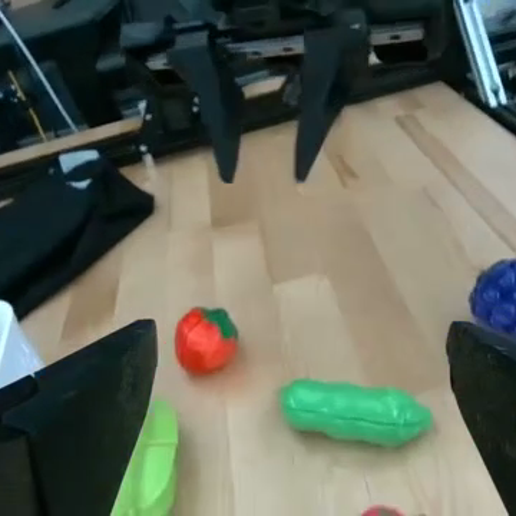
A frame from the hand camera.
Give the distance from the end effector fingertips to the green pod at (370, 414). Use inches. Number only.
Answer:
6.6
